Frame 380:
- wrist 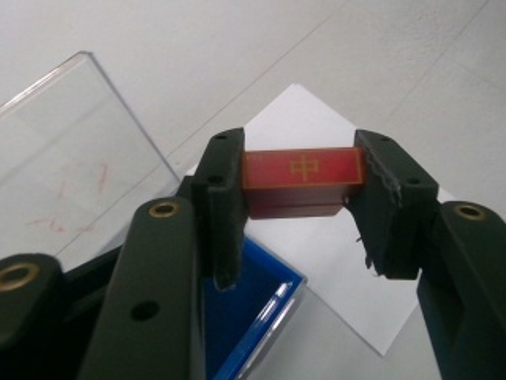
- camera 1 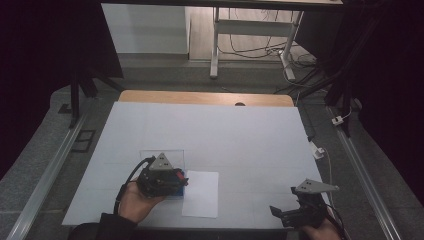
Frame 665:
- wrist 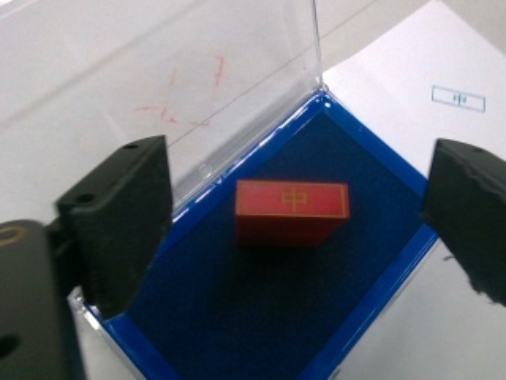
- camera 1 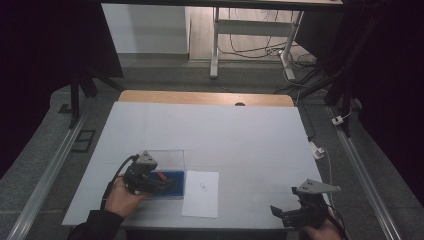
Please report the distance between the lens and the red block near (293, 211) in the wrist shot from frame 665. approximately 10.0cm
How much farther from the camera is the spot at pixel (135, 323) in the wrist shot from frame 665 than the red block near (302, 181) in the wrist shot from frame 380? 2.5cm
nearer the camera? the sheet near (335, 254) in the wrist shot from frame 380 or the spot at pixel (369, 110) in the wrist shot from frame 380 the sheet near (335, 254) in the wrist shot from frame 380
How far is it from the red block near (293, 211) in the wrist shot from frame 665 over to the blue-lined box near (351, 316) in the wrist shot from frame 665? approximately 5.4cm
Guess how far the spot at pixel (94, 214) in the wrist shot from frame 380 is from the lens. approximately 20.3cm
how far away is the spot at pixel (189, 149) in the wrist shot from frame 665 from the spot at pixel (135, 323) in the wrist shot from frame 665 approximately 7.9cm
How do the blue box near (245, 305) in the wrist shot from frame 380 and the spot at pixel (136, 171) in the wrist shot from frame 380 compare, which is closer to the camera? the blue box near (245, 305) in the wrist shot from frame 380
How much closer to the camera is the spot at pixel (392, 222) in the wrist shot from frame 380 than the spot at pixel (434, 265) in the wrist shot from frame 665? 6.7cm
